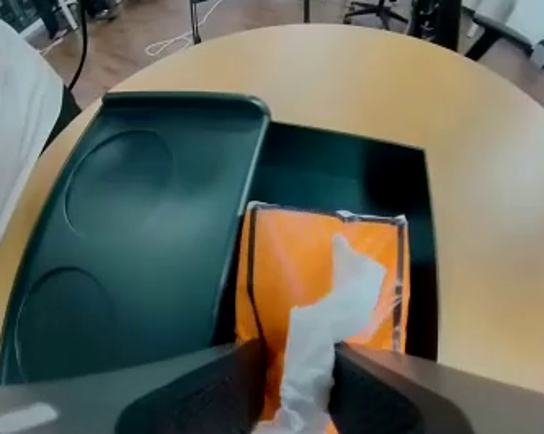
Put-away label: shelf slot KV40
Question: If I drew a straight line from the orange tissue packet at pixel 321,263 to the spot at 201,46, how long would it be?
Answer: 41.0 centimeters

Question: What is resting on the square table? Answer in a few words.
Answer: The table is round; a box is on it.

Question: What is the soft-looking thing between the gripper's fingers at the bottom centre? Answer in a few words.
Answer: A piece of white tissue

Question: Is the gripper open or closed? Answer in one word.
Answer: Open

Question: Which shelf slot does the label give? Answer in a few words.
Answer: Shelf slot KV40

